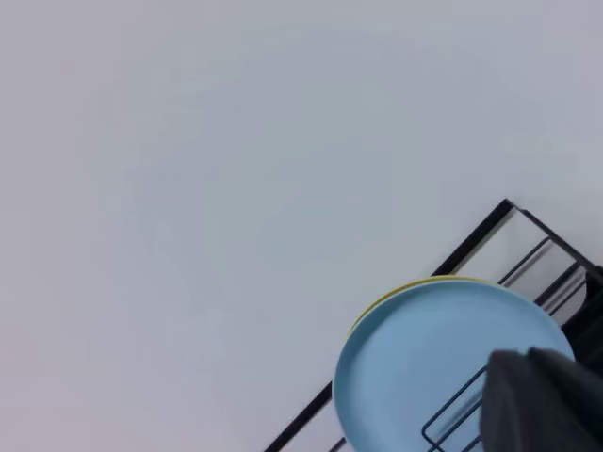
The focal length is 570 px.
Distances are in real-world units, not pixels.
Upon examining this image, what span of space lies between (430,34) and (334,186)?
0.165 meters

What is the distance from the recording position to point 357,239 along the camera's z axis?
0.584m

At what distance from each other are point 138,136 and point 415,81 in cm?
27.6

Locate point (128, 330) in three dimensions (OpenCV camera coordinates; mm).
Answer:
(-177, 95, 627)

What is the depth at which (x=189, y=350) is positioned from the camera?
0.632 metres

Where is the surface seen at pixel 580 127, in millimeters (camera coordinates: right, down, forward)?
(273, -109, 546)

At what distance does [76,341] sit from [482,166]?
18.40 inches

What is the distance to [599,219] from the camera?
22.49 inches

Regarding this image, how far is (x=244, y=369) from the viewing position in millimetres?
637

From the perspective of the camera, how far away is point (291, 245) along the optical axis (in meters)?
0.589

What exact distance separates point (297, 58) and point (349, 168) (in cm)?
11.5

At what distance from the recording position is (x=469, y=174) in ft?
1.849

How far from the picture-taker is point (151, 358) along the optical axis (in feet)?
2.086

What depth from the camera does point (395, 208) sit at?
0.574 meters

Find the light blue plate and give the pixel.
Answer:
(432,358)
